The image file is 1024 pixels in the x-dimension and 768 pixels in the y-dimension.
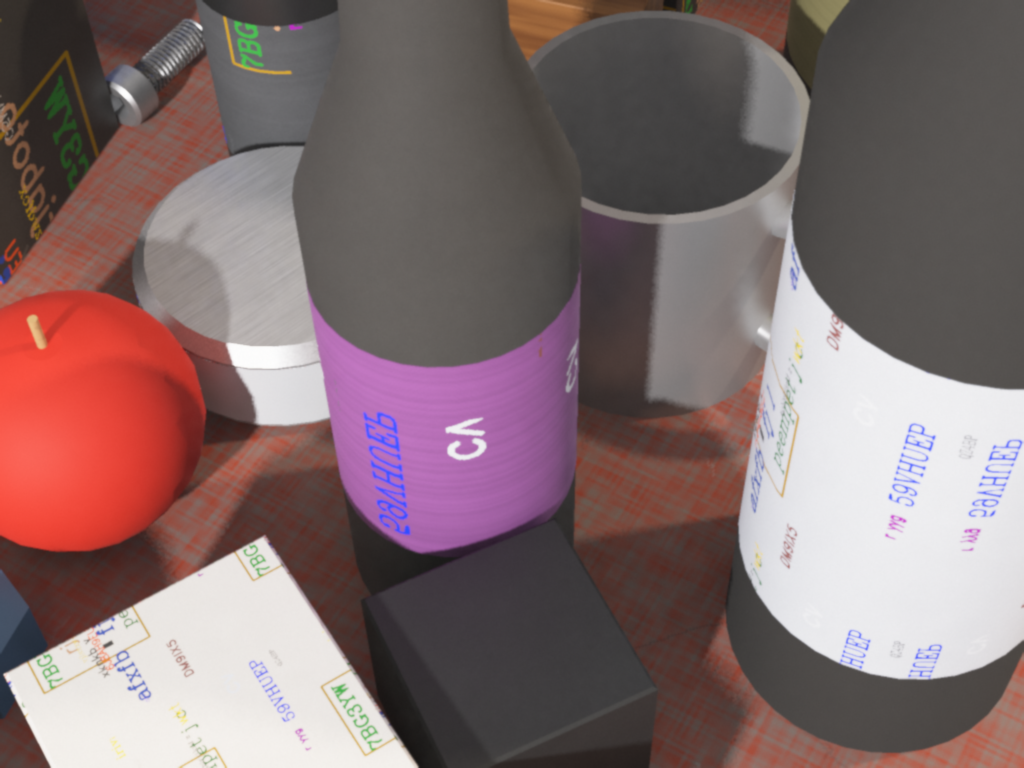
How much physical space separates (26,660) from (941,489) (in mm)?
238

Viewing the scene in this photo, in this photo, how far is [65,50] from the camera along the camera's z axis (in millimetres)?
508

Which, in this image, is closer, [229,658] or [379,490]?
[229,658]

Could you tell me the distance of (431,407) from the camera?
1.165 feet

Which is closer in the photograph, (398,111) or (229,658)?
(398,111)

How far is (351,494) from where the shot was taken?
0.407 metres

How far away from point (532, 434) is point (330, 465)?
11.0 cm

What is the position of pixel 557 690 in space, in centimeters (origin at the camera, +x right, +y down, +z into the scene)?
(1.0, 6.8, 37.0)

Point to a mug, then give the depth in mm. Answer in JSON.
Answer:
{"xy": [675, 153], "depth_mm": 499}

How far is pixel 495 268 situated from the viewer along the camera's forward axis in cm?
32.5

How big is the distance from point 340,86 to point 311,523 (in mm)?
175

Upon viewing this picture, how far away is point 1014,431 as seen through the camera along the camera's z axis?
0.304 metres

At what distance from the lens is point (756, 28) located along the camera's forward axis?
57.7 cm

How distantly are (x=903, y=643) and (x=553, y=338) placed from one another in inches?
4.10

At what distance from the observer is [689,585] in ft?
1.455

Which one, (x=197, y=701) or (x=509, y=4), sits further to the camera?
(x=509, y=4)

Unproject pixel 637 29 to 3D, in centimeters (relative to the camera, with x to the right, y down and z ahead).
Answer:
(3.5, -9.8, 46.2)

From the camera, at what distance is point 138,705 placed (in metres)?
0.356
